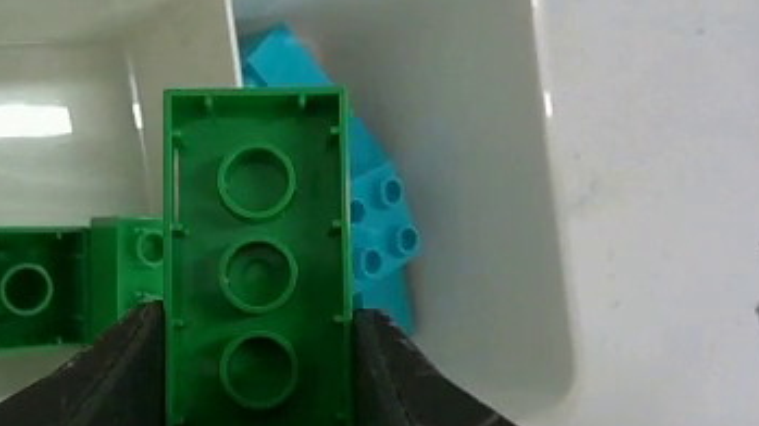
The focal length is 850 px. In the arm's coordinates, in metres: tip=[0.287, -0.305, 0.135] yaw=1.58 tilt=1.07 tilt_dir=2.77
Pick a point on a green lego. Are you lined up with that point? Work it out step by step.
Green lego: at (257, 283)
Where the gripper would land, going straight down: (273, 326)
Offset right in the image ≈ -0.005 m
Offset up in the image ≈ 0.007 m
Image right, in the arm's axes = (cos(yaw), sin(yaw)) = (cos(1.58), sin(1.58)) = (-0.009, 1.000)
Image up, in the arm's axes = (-sin(yaw), cos(yaw)) = (-1.000, -0.009)
Move = offset right × image right + offset up × image up = -0.005 × (-0.009, 1.000) + 0.007 × (-1.000, -0.009) = (-0.007, -0.005) m
Goal = tip + move = (0.287, -0.305) + (-0.007, -0.005) = (0.280, -0.310) m
Distance to move = √((-0.007)² + (-0.005)²) = 0.009 m
Lined up (within 0.02 m)? 0.009 < 0.02, so yes
